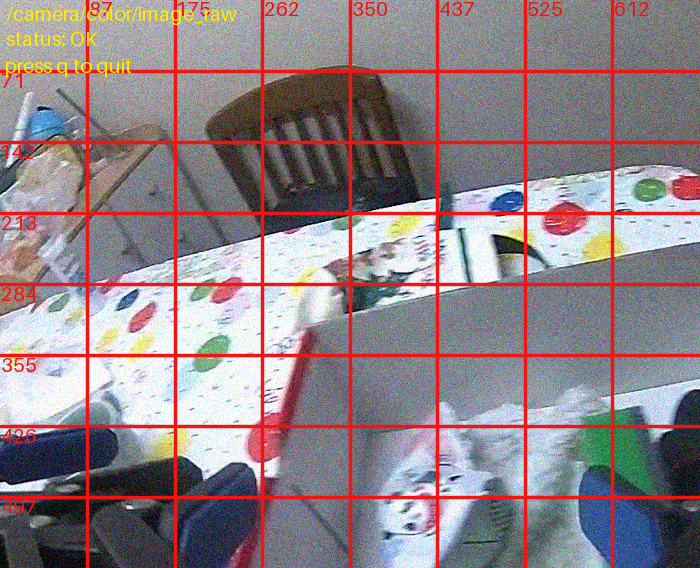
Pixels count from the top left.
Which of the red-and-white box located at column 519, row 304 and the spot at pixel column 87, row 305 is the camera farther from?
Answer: Of the red-and-white box located at column 519, row 304 and the spot at pixel column 87, row 305, the one sitting further away is the spot at pixel column 87, row 305.
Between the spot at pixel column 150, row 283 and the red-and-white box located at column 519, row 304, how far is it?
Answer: The distance from the red-and-white box located at column 519, row 304 to the spot at pixel column 150, row 283 is 58.8 centimetres.
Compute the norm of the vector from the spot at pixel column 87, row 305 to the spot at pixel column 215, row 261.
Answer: In the real scene, the spot at pixel column 87, row 305 and the spot at pixel column 215, row 261 are separated by 20.3 centimetres, point to point.
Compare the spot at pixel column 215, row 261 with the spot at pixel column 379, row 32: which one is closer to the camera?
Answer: Between the spot at pixel column 215, row 261 and the spot at pixel column 379, row 32, the one closer to the camera is the spot at pixel column 215, row 261.
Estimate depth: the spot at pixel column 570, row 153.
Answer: The distance from the camera to the spot at pixel column 570, row 153 is 129.7 centimetres.
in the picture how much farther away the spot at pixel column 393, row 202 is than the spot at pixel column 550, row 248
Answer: The spot at pixel column 393, row 202 is more remote from the camera than the spot at pixel column 550, row 248 by 74.0 centimetres.
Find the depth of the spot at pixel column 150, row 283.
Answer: From the lens, the spot at pixel column 150, row 283 is about 80.9 centimetres away.
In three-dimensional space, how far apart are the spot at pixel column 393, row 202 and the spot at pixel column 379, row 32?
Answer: As the crow flies, the spot at pixel column 393, row 202 to the spot at pixel column 379, row 32 is 35.9 centimetres.
